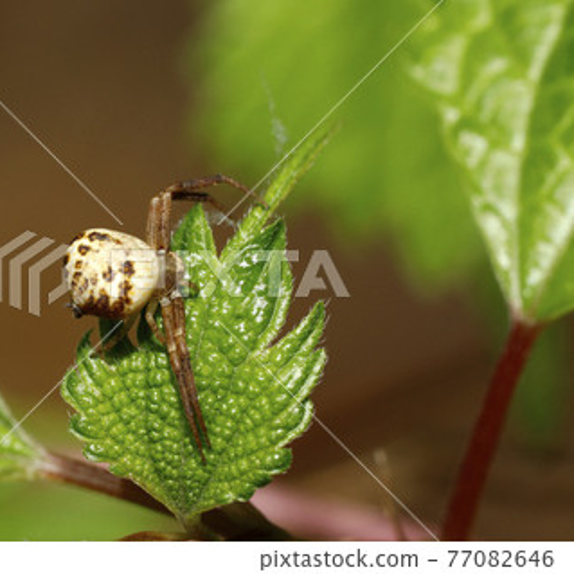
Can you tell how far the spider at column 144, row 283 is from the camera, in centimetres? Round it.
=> Somewhere near 7 centimetres.
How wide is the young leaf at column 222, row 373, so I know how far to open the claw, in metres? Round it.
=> Best guess: 0.01 metres.
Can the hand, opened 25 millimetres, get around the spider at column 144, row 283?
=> yes
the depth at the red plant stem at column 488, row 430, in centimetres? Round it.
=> Roughly 6 centimetres.
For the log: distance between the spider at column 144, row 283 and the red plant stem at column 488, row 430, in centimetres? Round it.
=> Straight line: 2 centimetres.
